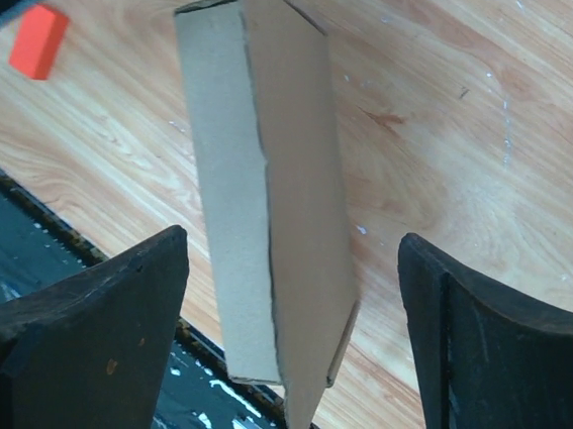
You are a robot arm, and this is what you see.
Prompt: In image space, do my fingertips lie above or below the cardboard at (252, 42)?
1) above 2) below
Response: 2

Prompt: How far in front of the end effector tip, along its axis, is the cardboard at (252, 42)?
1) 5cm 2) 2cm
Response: 1

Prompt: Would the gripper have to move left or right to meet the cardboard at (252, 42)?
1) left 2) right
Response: 1

